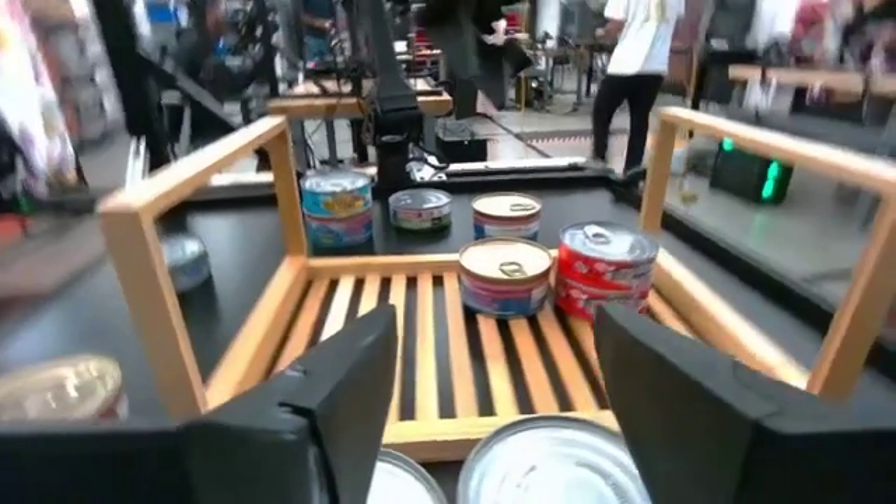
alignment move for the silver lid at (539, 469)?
Right: 0.030 meters, then down: 0.100 meters

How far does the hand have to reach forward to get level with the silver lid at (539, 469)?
0.054 meters

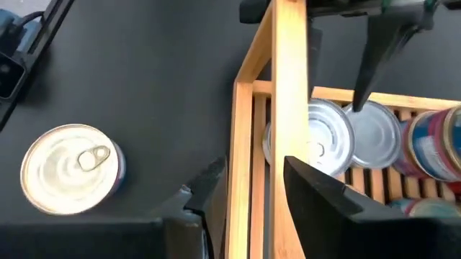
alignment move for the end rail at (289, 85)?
Right: 0.025 meters, then up: 0.032 meters

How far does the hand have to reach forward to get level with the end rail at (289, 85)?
0.045 meters

